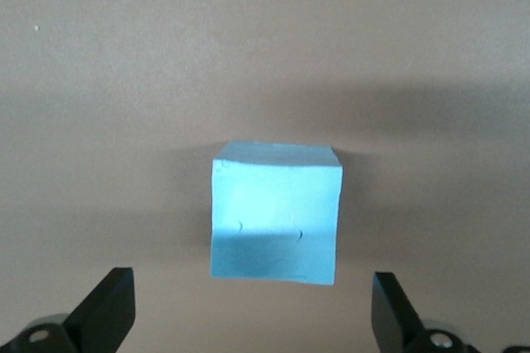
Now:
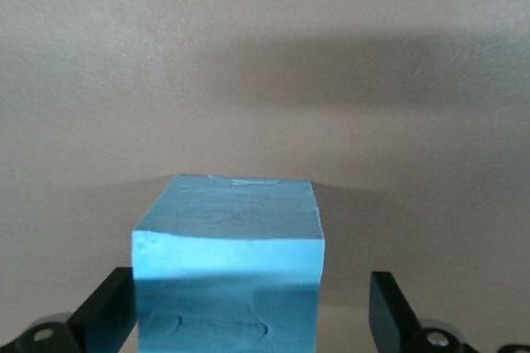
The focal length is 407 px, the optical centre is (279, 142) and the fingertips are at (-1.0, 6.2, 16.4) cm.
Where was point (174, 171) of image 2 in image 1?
[229, 138]
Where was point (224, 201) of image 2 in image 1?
[269, 152]
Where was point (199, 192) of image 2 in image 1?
[250, 148]
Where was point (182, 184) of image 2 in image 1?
[236, 144]
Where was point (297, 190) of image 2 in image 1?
[321, 150]
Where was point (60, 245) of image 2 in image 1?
[140, 194]
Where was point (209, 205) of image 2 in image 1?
[259, 153]
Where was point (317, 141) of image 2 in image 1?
[334, 117]
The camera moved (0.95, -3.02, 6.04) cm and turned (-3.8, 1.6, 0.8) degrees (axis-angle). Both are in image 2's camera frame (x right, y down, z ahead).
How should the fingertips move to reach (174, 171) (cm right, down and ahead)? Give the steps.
Match in image 1: (229, 138)
Lens distortion: small
Without the rotation = (229, 138) rotated by (3.8, -1.6, -0.8) degrees = (217, 112)
Disparity in y = 112 - 171 = -59 px
Pixels from centre = 112 - 142 = -30 px
Depth = (focal length * move down - pixels from centre * move ahead) / disparity = (407 * (-3.02) - (-30) * 6.04) / (-59) = (-1229.14 - (-181.2)) / (-59) = -1047.94 / (-59) = 17.8 cm
Right of the camera = (x - centre x) * depth / focal length = (174 - 279) * 17.8 / 407 = -4.6 cm
Down from the camera = (y - centre y) * depth / focal length = (171 - 142) * 17.8 / 407 = 1.3 cm
Offset = (right, down, depth) - fingertips = (-4.6, 1.3, 17.8) - (-1.0, 6.2, 16.4) = (-3.6, -4.9, 1.4) cm
Is that point where the fingertips would close? no
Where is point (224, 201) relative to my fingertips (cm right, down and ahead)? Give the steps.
Match in image 1: (269, 152)
Lens distortion: small
Without the rotation = (269, 152) rotated by (3.8, -1.6, -0.8) degrees = (258, 125)
Disparity in y = 125 - 201 = -76 px
Pixels from centre = 125 - 142 = -17 px
Depth = (focal length * move down - pixels from centre * move ahead) / disparity = (407 * (-3.02) - (-17) * 6.04) / (-76) = (-1229.14 - (-102.68)) / (-76) = -1126.46 / (-76) = 14.8 cm
Right of the camera = (x - centre x) * depth / focal length = (224 - 279) * 14.8 / 407 = -2.0 cm
Down from the camera = (y - centre y) * depth / focal length = (201 - 142) * 14.8 / 407 = 2.1 cm
Offset = (right, down, depth) - fingertips = (-2.0, 2.1, 14.8) - (-1.0, 6.2, 16.4) = (-1.0, -4.1, -1.6) cm
Is that point where the fingertips would close? no
